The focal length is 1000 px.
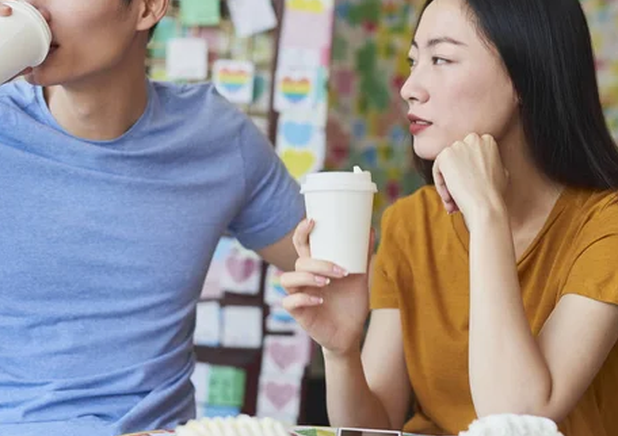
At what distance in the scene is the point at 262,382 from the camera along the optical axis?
2907 mm

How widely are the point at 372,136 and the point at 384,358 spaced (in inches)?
98.1

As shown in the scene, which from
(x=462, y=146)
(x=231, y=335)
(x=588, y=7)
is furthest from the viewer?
(x=588, y=7)

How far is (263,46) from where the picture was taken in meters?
2.89

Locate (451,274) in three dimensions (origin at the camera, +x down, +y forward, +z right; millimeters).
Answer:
(90, 1600, 228)

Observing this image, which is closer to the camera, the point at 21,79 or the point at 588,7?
the point at 21,79

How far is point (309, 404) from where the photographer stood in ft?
11.7

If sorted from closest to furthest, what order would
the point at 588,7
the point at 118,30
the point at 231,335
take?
the point at 118,30 → the point at 231,335 → the point at 588,7

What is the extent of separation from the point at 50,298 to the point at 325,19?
1504mm

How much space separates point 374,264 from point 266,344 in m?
1.32

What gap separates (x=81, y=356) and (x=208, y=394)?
4.37ft

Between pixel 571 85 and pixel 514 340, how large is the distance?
43 cm

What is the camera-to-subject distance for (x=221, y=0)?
9.44 feet

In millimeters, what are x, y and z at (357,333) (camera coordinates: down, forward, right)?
(158, 1368, 66)

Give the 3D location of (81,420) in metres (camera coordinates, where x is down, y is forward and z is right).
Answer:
(0.31, 1.53, -0.35)

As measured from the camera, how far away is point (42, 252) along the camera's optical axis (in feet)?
5.20

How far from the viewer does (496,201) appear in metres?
1.34

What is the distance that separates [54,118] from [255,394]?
1.45 meters

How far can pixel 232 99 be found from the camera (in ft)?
9.43

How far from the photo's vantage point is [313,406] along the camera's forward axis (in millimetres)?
3579

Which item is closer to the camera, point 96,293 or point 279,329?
point 96,293

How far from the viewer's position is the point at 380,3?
159 inches

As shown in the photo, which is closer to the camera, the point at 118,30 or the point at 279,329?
the point at 118,30
